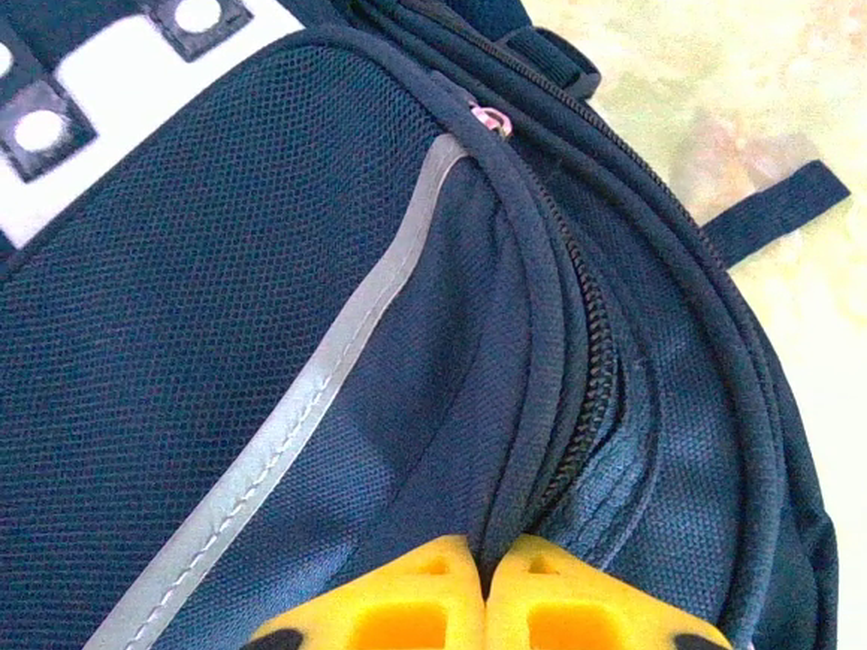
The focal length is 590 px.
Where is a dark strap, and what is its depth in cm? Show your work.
Pixel: (779, 209)
Edges: (765, 191), (789, 232)
Size in the image = sqrt((789 - 765)**2 + (232 - 191)**2) = 48 px
Physical size ~ 2.3 cm
Distance = focal length * physical size / size in the image = 590 * 2.3 / 48 = 28.3 cm
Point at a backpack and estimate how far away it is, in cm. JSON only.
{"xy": [383, 305], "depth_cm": 13.3}
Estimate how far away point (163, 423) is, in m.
0.147
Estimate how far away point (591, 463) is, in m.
0.098
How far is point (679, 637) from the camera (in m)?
0.062
